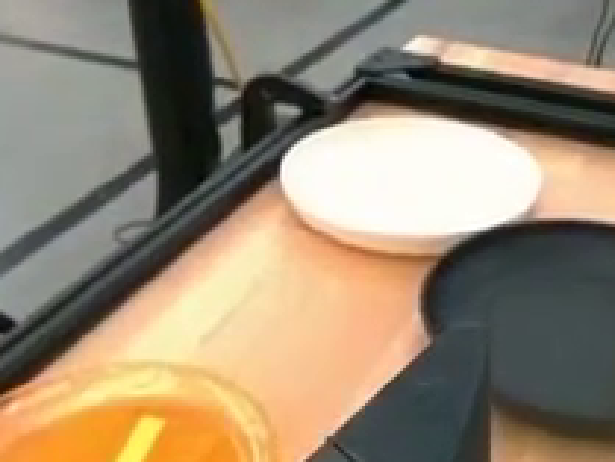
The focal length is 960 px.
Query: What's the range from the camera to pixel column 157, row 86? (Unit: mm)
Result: About 1894mm
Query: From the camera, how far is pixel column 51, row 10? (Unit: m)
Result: About 3.817m
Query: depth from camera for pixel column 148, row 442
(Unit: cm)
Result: About 48.2cm
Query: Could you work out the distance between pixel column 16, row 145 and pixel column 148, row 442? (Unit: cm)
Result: About 247.5cm
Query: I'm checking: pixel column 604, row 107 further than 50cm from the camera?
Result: Yes
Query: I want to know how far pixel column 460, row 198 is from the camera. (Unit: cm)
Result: About 66.9cm
